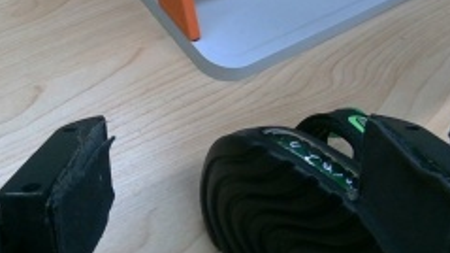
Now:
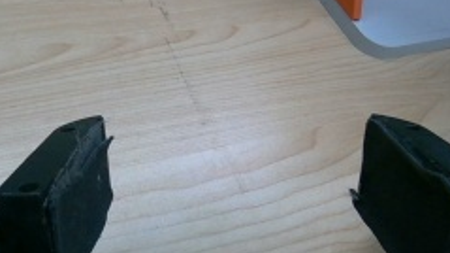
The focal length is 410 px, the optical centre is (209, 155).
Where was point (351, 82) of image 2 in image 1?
[197, 126]
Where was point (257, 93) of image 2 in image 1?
hidden
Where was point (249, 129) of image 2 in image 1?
hidden
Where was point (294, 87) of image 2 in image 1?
[121, 157]
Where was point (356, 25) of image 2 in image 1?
[197, 47]
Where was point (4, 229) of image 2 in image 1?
on the gripper
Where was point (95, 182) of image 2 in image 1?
on the gripper
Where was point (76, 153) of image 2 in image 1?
on the gripper
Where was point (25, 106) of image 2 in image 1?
out of view
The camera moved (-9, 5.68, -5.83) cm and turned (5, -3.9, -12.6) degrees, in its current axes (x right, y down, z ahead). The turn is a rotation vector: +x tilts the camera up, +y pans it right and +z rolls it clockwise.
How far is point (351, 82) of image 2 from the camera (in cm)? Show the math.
Match in image 1: (197, 126)
Lens distortion: small
Corrected for the turn = (197, 126) rotated by (-5, 3.9, 12.6) degrees = (227, 163)
Parallax in x = 227 - 351 = -124 px
Pixels from centre = 227 - 209 = 18 px
Depth = (focal length * move right - pixels from centre * move ahead) / parallax = (410 * (-9) - 18 * (-5.83)) / (-124) = (-3690 - (-104.94)) / (-124) = -3585.06 / (-124) = 28.9 cm
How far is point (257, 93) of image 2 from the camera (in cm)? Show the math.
Match in image 1: hidden, so can't triangulate
Depth by eye ~ 26.5 cm
